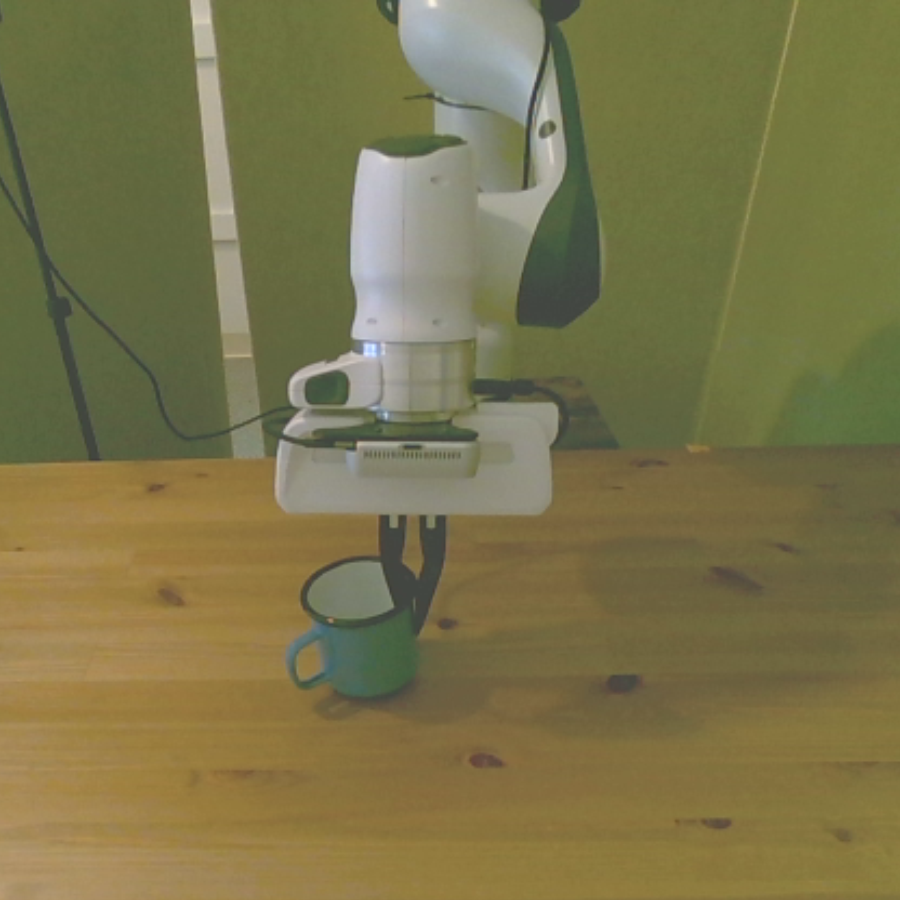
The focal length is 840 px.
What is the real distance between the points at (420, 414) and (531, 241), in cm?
14.7
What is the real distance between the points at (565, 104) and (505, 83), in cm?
6.5
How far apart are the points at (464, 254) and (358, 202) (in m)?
0.077
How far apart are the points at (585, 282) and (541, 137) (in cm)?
12.7
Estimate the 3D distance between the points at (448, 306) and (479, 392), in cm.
7.1
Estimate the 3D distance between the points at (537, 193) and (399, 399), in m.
0.190
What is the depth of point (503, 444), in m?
0.591
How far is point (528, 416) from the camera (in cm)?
58.2
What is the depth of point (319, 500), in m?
0.611
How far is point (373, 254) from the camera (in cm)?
54.2
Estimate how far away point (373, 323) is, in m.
0.558
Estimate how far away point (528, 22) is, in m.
0.654
